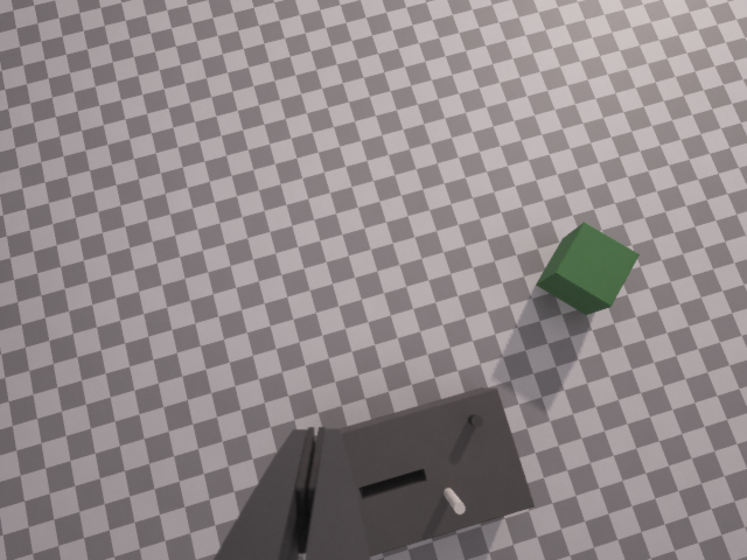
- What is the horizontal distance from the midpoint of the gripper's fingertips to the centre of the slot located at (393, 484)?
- 1.4 inches.
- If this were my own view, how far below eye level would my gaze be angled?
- 79°.
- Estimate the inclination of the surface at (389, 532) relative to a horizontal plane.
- 0°.
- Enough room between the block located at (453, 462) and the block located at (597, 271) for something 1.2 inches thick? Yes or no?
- Yes.
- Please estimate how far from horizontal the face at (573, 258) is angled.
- 1°.
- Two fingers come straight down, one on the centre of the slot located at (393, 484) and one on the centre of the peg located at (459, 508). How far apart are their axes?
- 1.0 inches.
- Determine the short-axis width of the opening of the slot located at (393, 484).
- 0.2 inches.
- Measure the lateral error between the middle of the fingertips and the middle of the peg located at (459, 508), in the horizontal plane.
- 2.2 inches.
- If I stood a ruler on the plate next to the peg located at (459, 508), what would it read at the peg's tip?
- 1.2 inches.
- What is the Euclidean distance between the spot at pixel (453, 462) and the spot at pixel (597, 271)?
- 4.5 inches.
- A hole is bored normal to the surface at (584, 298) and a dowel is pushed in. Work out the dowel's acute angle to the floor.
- 1°.
